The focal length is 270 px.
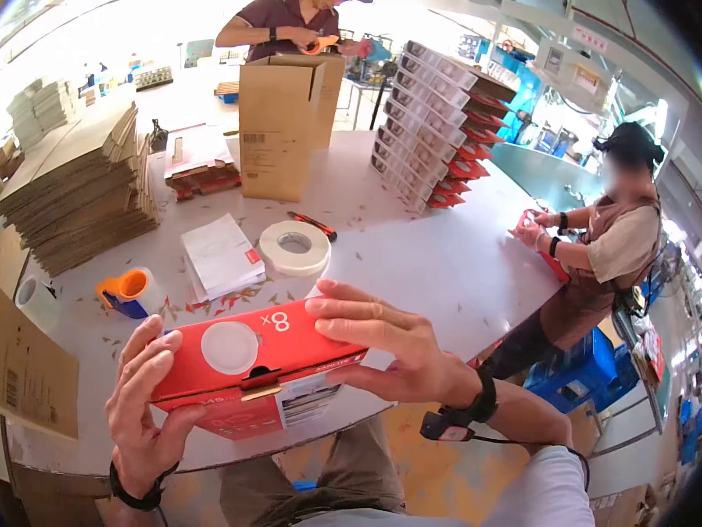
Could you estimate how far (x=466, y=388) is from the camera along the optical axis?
0.769 feet

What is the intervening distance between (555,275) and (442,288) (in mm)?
600

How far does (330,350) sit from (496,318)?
652 millimetres

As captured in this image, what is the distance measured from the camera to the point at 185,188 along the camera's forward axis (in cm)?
71.1

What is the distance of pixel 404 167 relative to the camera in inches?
35.85

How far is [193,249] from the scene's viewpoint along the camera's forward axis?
1.862ft

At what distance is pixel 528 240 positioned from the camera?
857mm

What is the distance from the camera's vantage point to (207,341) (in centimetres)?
18.2

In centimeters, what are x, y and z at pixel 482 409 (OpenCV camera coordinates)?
(14.4, 15.5, 23.4)

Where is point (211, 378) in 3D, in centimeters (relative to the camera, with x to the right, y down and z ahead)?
(-10.0, 8.3, 16.3)

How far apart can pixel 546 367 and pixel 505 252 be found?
3.368 feet

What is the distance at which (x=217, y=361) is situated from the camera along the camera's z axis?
0.564ft

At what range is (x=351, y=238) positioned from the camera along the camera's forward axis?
76.1 centimetres

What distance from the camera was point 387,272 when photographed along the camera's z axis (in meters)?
0.703

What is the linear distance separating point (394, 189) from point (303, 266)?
1.684 feet

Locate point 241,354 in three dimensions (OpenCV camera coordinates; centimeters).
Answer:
(-8.0, 6.7, 18.0)

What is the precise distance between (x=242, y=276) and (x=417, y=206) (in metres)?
0.630
